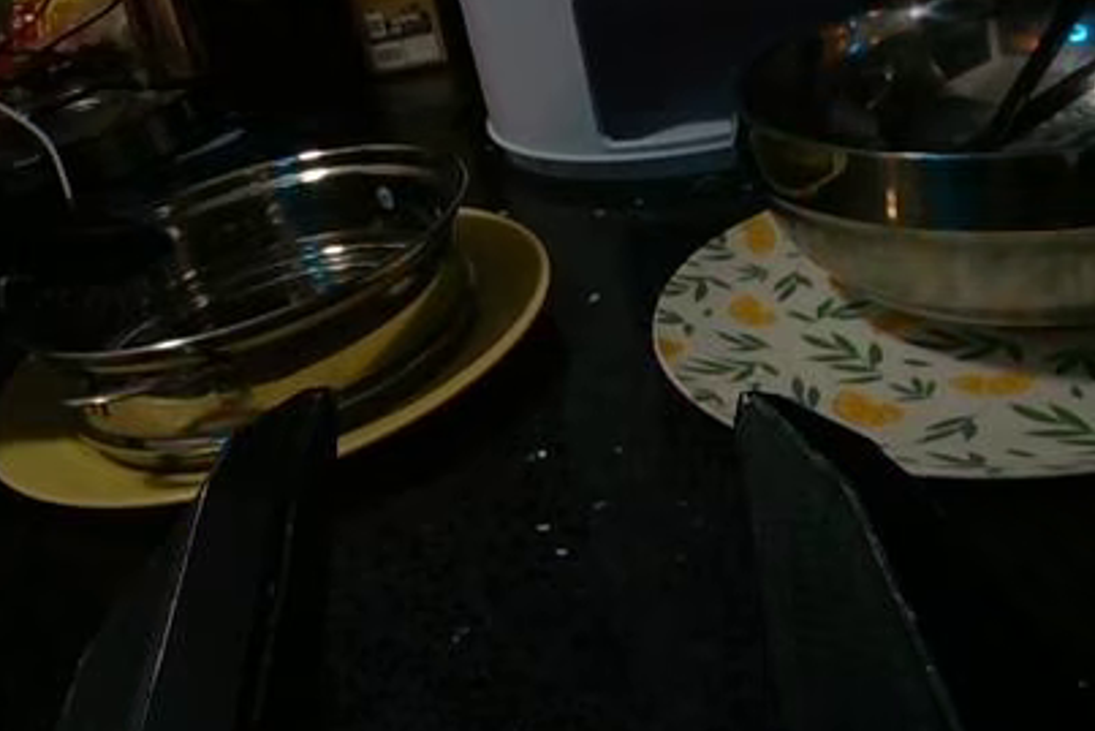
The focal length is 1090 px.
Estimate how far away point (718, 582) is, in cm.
25.9
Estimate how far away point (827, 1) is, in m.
0.47
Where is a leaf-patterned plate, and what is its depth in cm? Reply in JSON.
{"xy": [957, 400], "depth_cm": 28.3}
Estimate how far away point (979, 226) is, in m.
0.27
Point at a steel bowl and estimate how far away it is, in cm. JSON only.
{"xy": [275, 264], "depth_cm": 43.5}
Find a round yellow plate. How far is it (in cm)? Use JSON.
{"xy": [33, 449], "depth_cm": 38.1}
